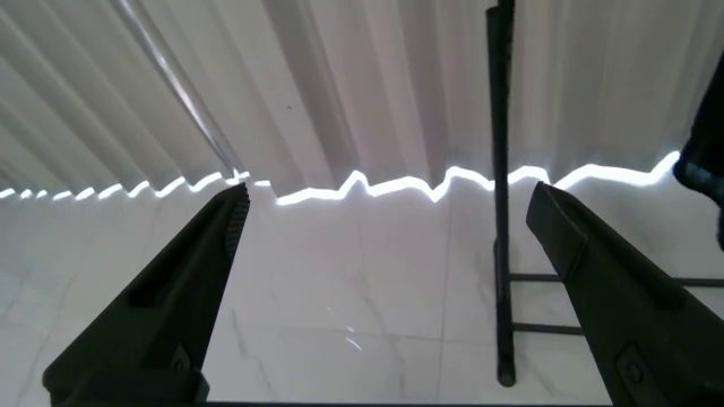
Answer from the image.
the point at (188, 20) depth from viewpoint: 100.5cm.
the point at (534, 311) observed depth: 87.7cm.
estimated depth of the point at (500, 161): 57.9cm.
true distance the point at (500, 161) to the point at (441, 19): 52.2cm.
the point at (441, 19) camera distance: 91.5cm.
